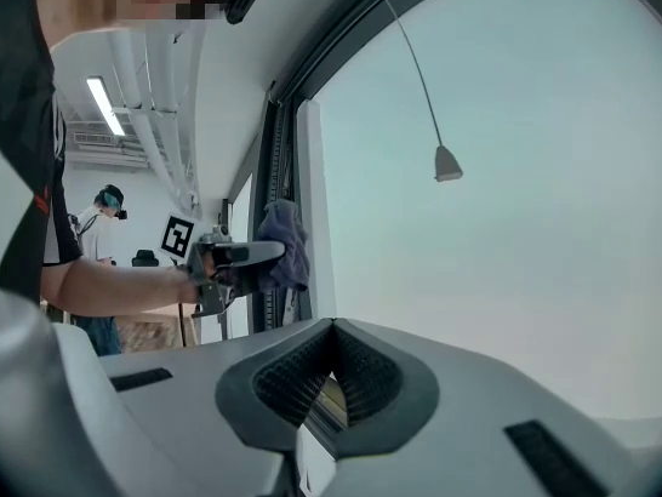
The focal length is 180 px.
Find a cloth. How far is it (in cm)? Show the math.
Location: (281, 226)
Endpoints: (282, 200), (284, 286)
Apparent span = √((284 − 282)² + (286 − 200)²) = 86 px
Physical span ≈ 12.8 cm
Depth = focal length × physical span / apparent span = 180 × 12.8 / 86 = 26.8 cm
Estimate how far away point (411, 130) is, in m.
0.280
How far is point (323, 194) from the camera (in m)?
0.454
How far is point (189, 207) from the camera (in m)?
2.454
